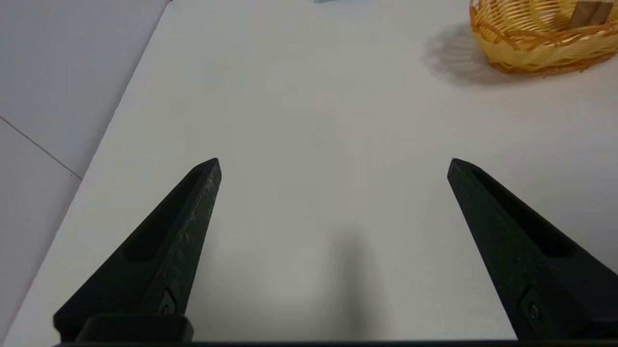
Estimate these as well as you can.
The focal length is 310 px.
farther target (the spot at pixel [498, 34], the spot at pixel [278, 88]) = The spot at pixel [278, 88].
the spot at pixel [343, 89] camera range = 31.5 cm.
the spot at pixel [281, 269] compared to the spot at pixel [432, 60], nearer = The spot at pixel [281, 269].
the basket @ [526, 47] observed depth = 24.6 cm.
